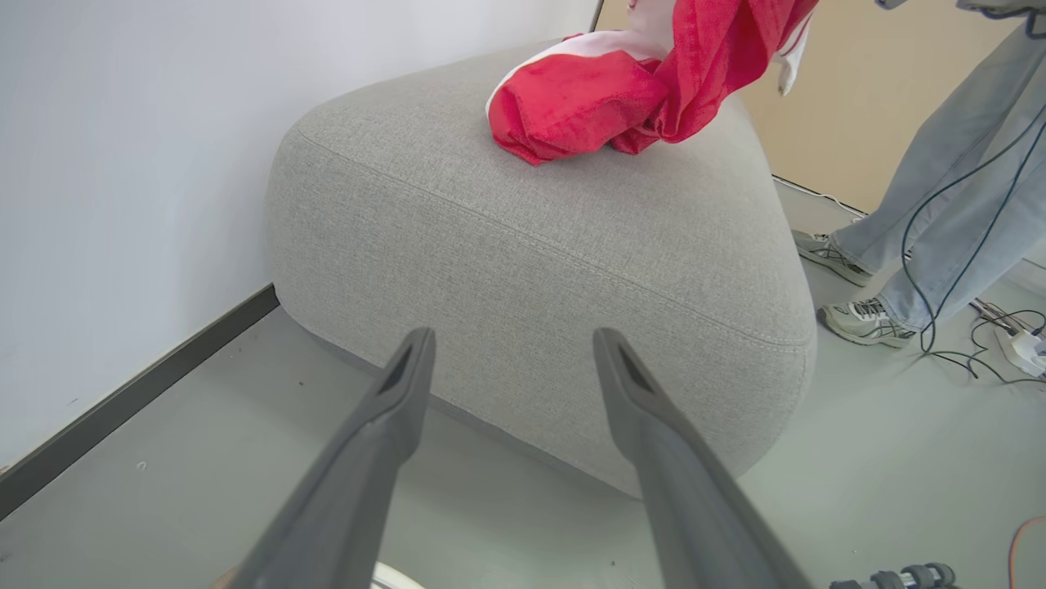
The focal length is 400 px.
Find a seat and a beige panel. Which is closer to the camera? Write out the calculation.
Seat: pixel (530, 245), depth: about 30.5 cm
Beige panel: pixel (857, 96), depth: about 128.8 cm
Comparison: 30.5 < 128.8
Answer: seat
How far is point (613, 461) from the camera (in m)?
0.368
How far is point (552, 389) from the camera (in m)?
0.340
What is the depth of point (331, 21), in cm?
44.3
